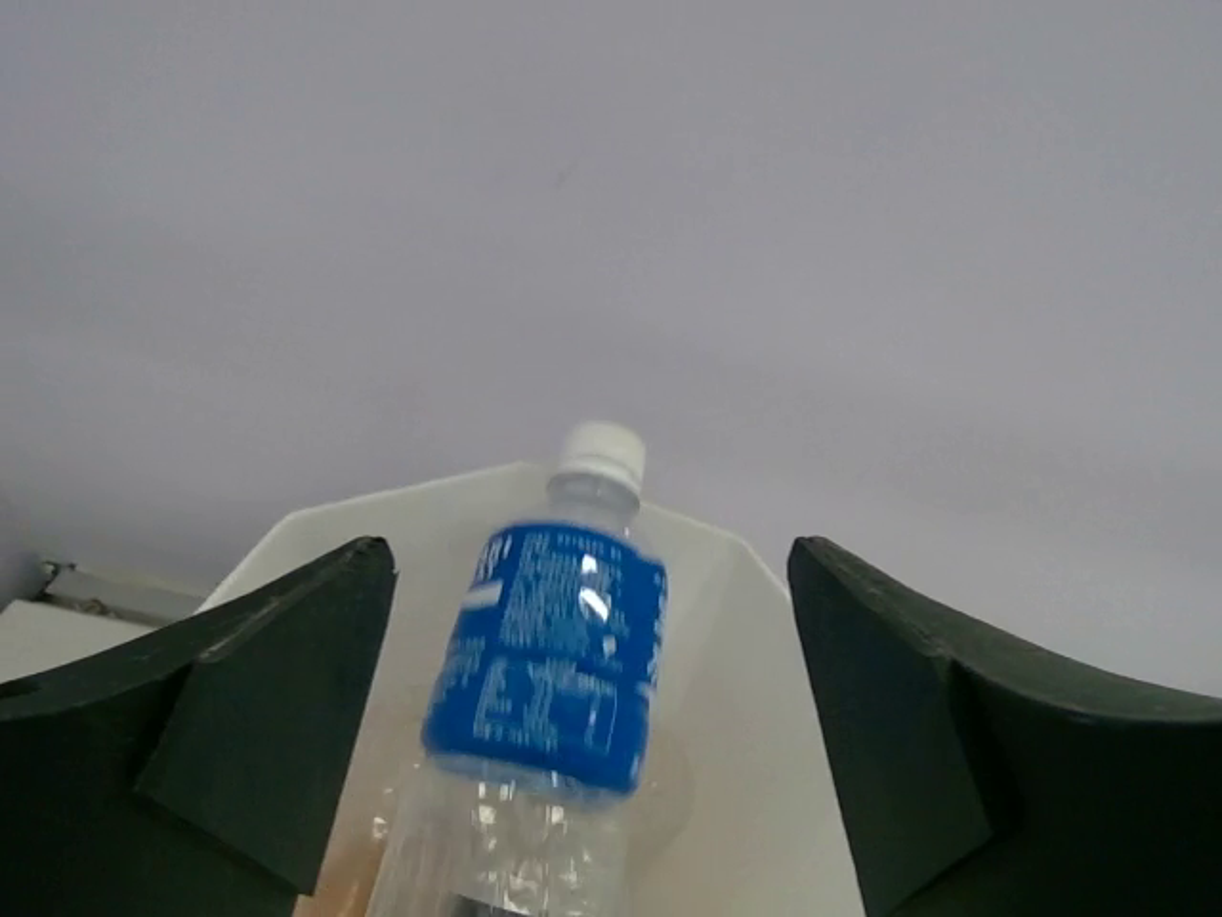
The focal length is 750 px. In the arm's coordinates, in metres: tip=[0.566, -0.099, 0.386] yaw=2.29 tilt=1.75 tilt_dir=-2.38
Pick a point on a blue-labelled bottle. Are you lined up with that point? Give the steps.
Blue-labelled bottle: pixel (554, 660)
Going straight down, the gripper lands at: (537, 738)
Offset right in the image ≈ 0.002 m
Offset up in the image ≈ 0.017 m
Image right, in the arm's axes = (cos(yaw), sin(yaw)) = (cos(2.29), sin(2.29)) = (-0.659, 0.752)
Image up, in the arm's axes = (-sin(yaw), cos(yaw)) = (-0.752, -0.659)
Move = offset right * image right + offset up * image up = 0.002 * (-0.659, 0.752) + 0.017 * (-0.752, -0.659) = (-0.014, -0.010) m
Goal = tip + move = (0.566, -0.099) + (-0.014, -0.010) = (0.552, -0.109) m
Length of the move = sqrt((-0.014)^2 + (-0.010)^2) = 0.017 m
Lined up (within 0.02 m)? 0.017 < 0.02, so yes
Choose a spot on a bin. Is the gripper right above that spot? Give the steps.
Bin: pixel (755, 575)
Going straight down, the gripper lands at: (537, 738)
Offset right in the image ≈ 0.074 m
Offset up in the image ≈ 0.076 m
Image right, in the arm's axes = (cos(yaw), sin(yaw)) = (cos(2.29), sin(2.29)) = (-0.659, 0.752)
Image up, in the arm's axes = (-sin(yaw), cos(yaw)) = (-0.752, -0.659)
Move = offset right * image right + offset up * image up = 0.074 * (-0.659, 0.752) + 0.076 * (-0.752, -0.659) = (-0.106, 0.006) m
Goal = tip + move = (0.566, -0.099) + (-0.106, 0.006) = (0.460, -0.093) m
Length of the move = sqrt((-0.106)^2 + 0.006^2) = 0.106 m
Lined up (within 0.02 m)? 0.106 >= 0.02, so no
